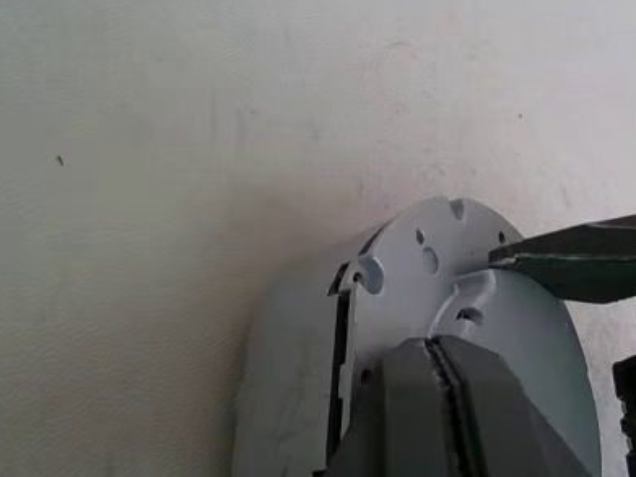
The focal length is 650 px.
depth to the surface at (36, 131):
0.115 m
range to the surface at (249, 310):
0.134 m
range to the surface at (622, 33):
0.398 m
the surface at (285, 179) distance from lens:
0.154 m
estimated depth of the surface at (47, 26):
0.123 m
lens-to-surface at (147, 214) distance:
0.125 m
estimated depth of the surface at (26, 13):
0.121 m
